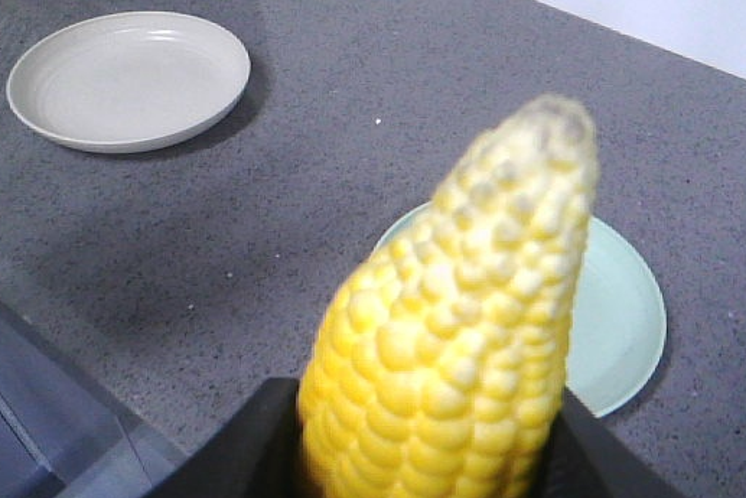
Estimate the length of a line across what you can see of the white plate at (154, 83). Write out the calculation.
Real size ≈ 19.6 cm
Endpoints: (6, 83), (247, 83)
Size in pixels = 247 − 6 = 241 px
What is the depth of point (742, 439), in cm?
43.4
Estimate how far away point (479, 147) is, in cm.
9.2
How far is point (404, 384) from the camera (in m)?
0.09
